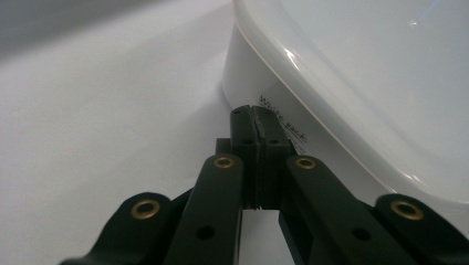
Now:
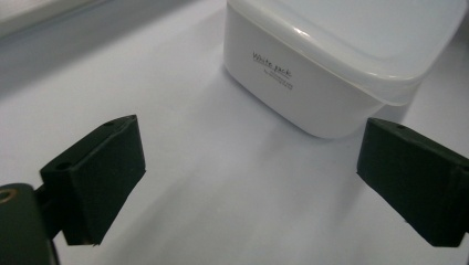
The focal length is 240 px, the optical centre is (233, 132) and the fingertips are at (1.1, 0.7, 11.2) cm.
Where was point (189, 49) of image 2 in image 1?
[182, 54]
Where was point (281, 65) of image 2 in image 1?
[295, 126]
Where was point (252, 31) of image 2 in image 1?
[263, 71]
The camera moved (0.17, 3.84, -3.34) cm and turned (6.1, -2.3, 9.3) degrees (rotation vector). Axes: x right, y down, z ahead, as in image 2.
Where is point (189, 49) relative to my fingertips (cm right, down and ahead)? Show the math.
In image 1: (182, 54)
Lens distortion: small
With the camera's turn undone = (182, 54) rotated by (-6.1, 2.3, -9.3) degrees = (184, 90)
Disparity in y = 90 - 49 = 41 px
Pixels from centre = 90 - 132 = -42 px
Depth = (focal length * move down - pixels from centre * move ahead) / disparity = (240 * 3.84 - (-42) * (-3.34)) / 41 = (921.6 - 140.28) / 41 = 781.32 / 41 = 19.1 cm
Right of the camera = (x - centre x) * depth / focal length = (189 - 233) * 19.1 / 240 = -3.5 cm
Down from the camera = (y - centre y) * depth / focal length = (49 - 132) * 19.1 / 240 = -6.6 cm
From the fingertips = (right, down, depth) - fingertips = (-3.5, -6.6, 19.1) - (1.1, 0.7, 11.2) = (-4.6, -7.3, 7.9) cm
Would the fingertips close on that exact spot? no
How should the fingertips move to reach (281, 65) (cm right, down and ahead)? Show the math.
In image 1: (295, 126)
Lens distortion: small
With the camera's turn undone = (295, 126) rotated by (-6.1, 2.3, -9.3) degrees = (306, 141)
Disparity in y = 141 - 65 = 76 px
Pixels from centre = 141 - 132 = 9 px
Depth = (focal length * move down - pixels from centre * move ahead) / disparity = (240 * 3.84 - 9 * (-3.34)) / 76 = (921.6 - (-30.06)) / 76 = 951.66 / 76 = 12.5 cm
Right of the camera = (x - centre x) * depth / focal length = (281 - 233) * 12.5 / 240 = 2.5 cm
Down from the camera = (y - centre y) * depth / focal length = (65 - 132) * 12.5 / 240 = -3.5 cm
From the fingertips = (right, down, depth) - fingertips = (2.5, -3.5, 12.5) - (1.1, 0.7, 11.2) = (1.4, -4.2, 1.3) cm
Would the fingertips close on that exact spot? no
